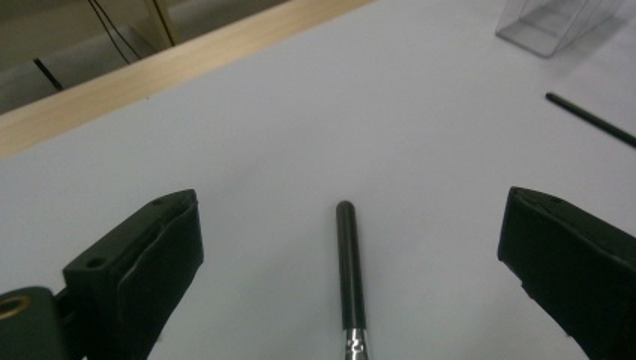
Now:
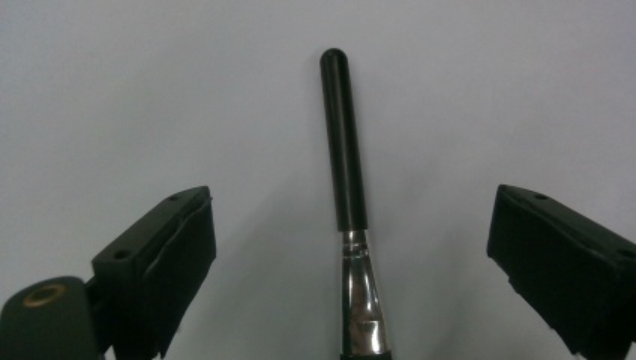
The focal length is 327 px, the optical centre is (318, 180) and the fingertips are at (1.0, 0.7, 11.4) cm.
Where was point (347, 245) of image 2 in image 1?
[349, 341]
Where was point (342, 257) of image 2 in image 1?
[345, 351]
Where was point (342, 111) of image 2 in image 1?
[350, 240]
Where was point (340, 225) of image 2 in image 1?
[344, 324]
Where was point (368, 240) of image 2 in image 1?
[365, 337]
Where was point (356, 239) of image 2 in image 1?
[357, 335]
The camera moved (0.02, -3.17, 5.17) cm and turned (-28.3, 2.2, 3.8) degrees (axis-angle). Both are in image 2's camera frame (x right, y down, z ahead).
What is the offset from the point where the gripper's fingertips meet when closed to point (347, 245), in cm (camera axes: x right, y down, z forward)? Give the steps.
Same point in image 1: (349, 341)
Lens distortion: small
Corrected for the turn = (349, 341) rotated by (28.3, -2.2, -3.8) degrees = (338, 166)
Shift in y = 166 - 245 = -79 px
Pixels from centre = 166 - 180 = -14 px
Depth = (focal length × move down - pixels from centre × move ahead) / shift = (327 × (-3.17) - (-14) × 5.17) / (-79) = (-1036.59 - (-72.38)) / (-79) = -964.21 / (-79) = 12.2 cm
Right of the camera = (x - centre x) × depth / focal length = (347 - 318) × 12.2 / 327 = 1.1 cm
Down from the camera = (y - centre y) × depth / focal length = (245 - 180) × 12.2 / 327 = 2.4 cm
From the fingertips = (right, down, depth) - fingertips = (1.1, 2.4, 12.2) - (1.0, 0.7, 11.4) = (0.1, 1.7, 0.8) cm
Between the fingers? no
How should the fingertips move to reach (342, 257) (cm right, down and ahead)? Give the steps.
Same point in image 1: (345, 351)
Lens distortion: small
Corrected for the turn = (345, 351) rotated by (28.3, -2.2, -3.8) degrees = (335, 174)
Shift in y = 174 - 257 = -83 px
Pixels from centre = 174 - 180 = -6 px
Depth = (focal length × move down - pixels from centre × move ahead) / shift = (327 × (-3.17) - (-6) × 5.17) / (-83) = (-1036.59 - (-31.02)) / (-83) = -1005.57 / (-83) = 12.1 cm
Right of the camera = (x - centre x) × depth / focal length = (342 - 318) × 12.1 / 327 = 0.9 cm
Down from the camera = (y - centre y) × depth / focal length = (257 - 180) × 12.1 / 327 = 2.8 cm
From the fingertips = (right, down, depth) - fingertips = (0.9, 2.8, 12.1) - (1.0, 0.7, 11.4) = (-0.1, 2.1, 0.7) cm
Between the fingers? no
